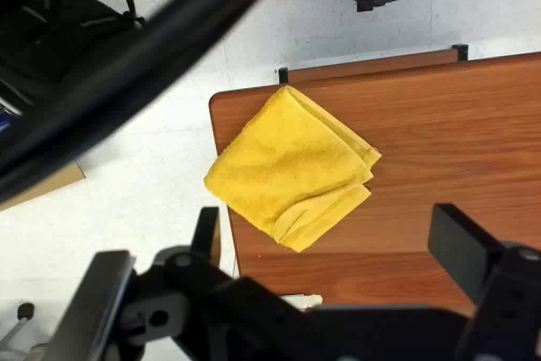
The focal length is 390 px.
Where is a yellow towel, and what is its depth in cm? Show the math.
Pixel: (288, 173)
Edges: (242, 131), (348, 213)
Apparent size = sqrt((348 - 242)^2 + (213 - 131)^2) = 134 px
Actual size: about 16.9 cm
Depth = focal length * actual size / apparent size = 390 * 16.9 / 134 = 49.2 cm
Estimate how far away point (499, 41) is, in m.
1.034
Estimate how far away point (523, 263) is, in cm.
10.6
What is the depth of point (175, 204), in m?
1.373
